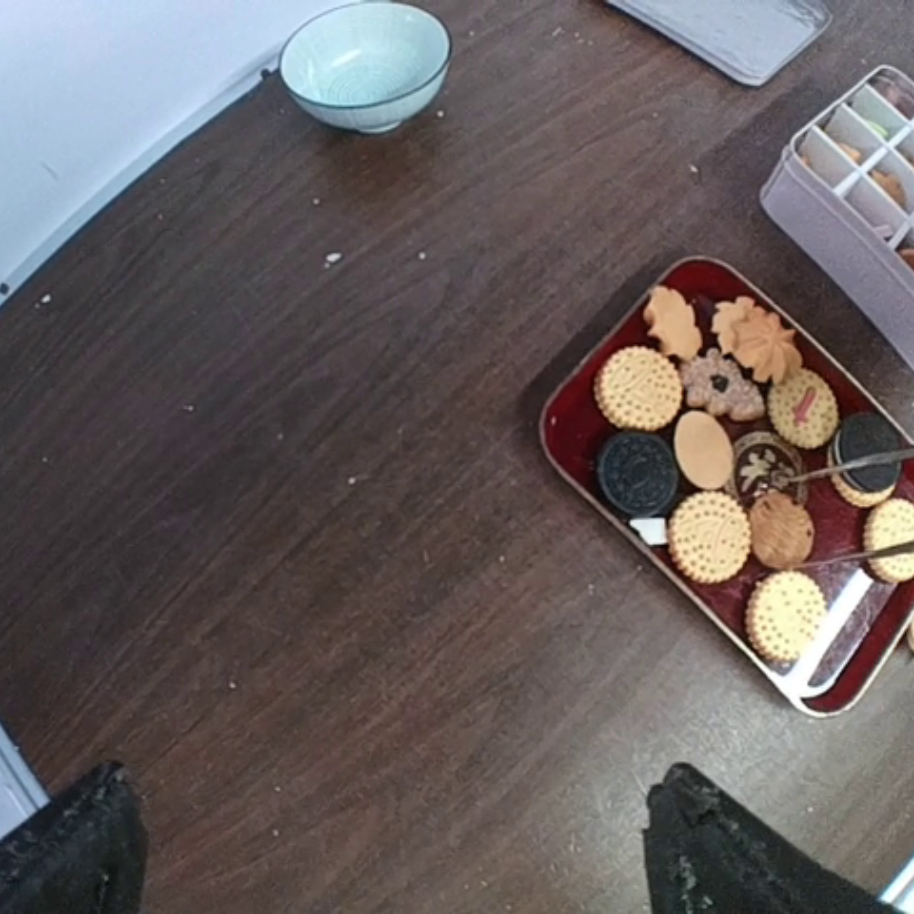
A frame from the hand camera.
- Which side of the image is free of the tray at 869,619, right or left?
- left
- Is the brown cookie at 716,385 more or less of a hazard to an arm working on the left side of the view than to one on the right?
- less
